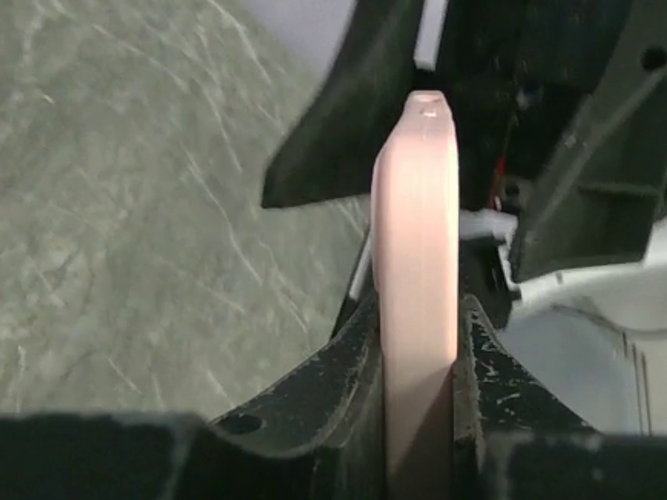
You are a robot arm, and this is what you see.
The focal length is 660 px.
Does the surface at <388, 313> or the surface at <643, 55> sit farther from the camera?
Answer: The surface at <643, 55>, it's more distant.
What's the range from the camera to the surface at <603, 192>, in m?
Answer: About 0.181 m.
Taking 0.2 m as the threshold, is the surface at <425, 353> beyond it from the camera? Return a boolean.
Answer: False
Can you measure the surface at <603, 192> to the surface at <425, 353>, in m?
Answer: It comes to 0.107 m.
